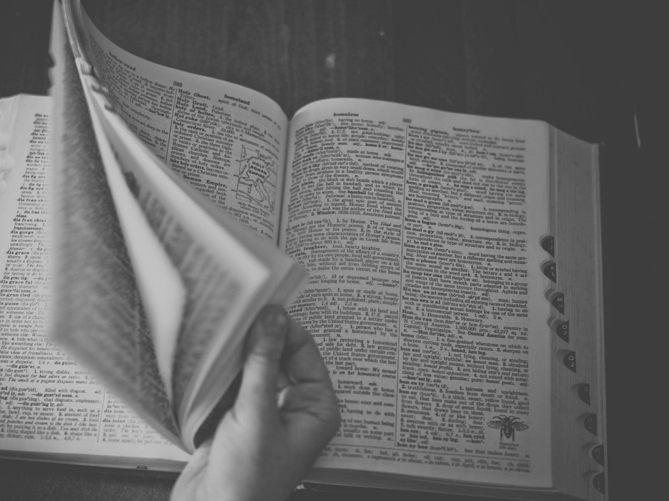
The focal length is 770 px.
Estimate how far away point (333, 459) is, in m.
0.42
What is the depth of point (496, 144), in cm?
50.7
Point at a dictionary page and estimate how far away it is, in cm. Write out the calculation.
Pixel: (427, 287)
Endpoints: (381, 101), (469, 479)
Size in the image = sqrt((469 - 381)**2 + (479 - 101)**2) = 388 px
Physical size ~ 23.5 cm
Depth = focal length * physical size / size in the image = 770 * 23.5 / 388 = 46.6 cm
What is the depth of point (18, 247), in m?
0.47
